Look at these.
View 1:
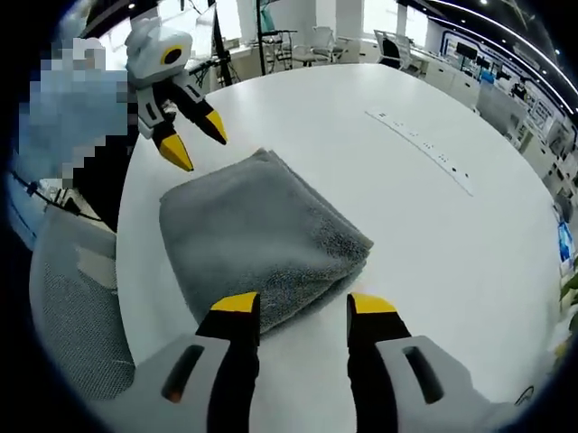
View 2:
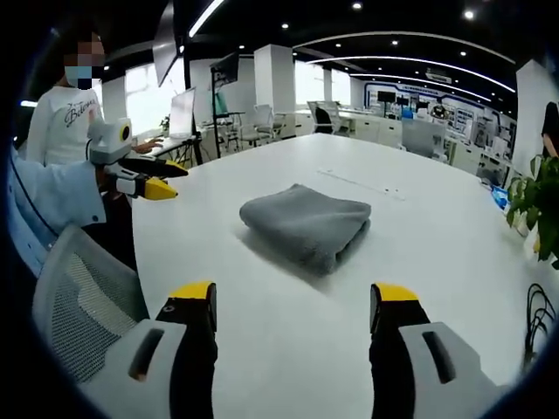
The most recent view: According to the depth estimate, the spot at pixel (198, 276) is ten inches from the camera.
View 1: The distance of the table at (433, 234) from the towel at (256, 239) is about eight inches.
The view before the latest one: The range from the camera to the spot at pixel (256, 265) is six inches.
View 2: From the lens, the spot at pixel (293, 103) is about one hundred seventy-four inches away.
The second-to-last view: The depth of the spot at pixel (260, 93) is eighteen inches.
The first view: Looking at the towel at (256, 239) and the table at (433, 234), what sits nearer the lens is the towel.
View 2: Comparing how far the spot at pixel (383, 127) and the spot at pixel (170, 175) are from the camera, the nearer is the spot at pixel (170, 175).
